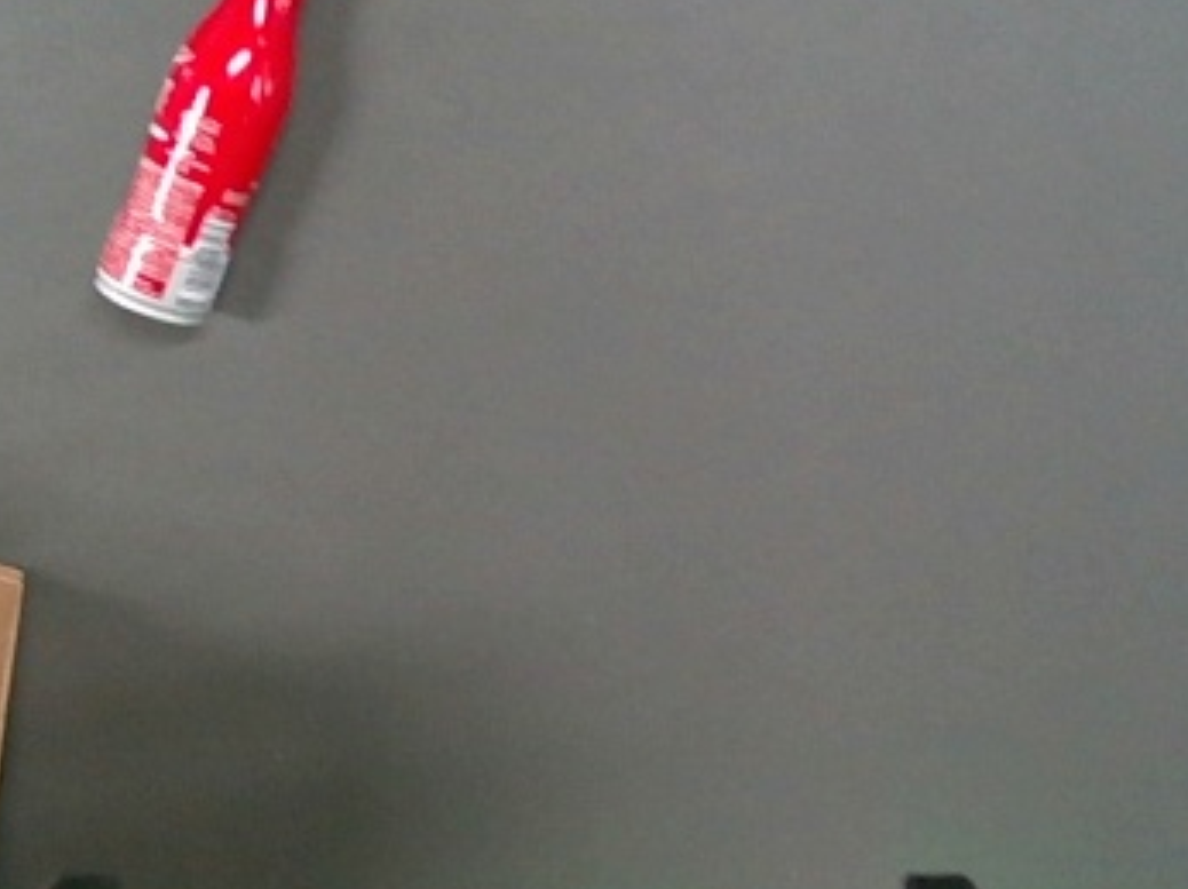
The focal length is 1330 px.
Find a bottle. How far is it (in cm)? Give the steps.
Pixel: (228, 94)
Opposite edges: (164, 91), (276, 134)
Size in the image = sqrt((276 - 164)^2 + (134 - 91)^2) = 120 px
Actual size ≈ 5.2 cm
Depth = focal length * actual size / size in the image = 1330 * 5.2 / 120 = 57.6 cm
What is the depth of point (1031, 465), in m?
0.674
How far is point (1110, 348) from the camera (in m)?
0.660
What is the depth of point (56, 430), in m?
0.656
